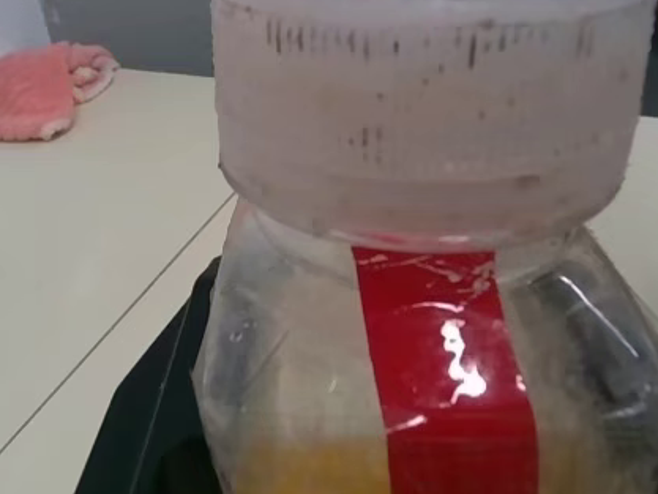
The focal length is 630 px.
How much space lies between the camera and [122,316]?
337mm

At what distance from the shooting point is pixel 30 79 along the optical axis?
60.6cm

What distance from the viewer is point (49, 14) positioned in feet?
2.509

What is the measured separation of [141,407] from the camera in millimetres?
66

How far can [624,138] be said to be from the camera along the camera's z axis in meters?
0.061

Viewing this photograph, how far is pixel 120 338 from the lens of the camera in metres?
0.320

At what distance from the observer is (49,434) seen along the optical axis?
0.270 metres

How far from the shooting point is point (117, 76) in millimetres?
676

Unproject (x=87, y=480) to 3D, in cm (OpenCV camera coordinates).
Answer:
(-2.3, 2.2, 6.1)

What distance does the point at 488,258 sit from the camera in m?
0.063
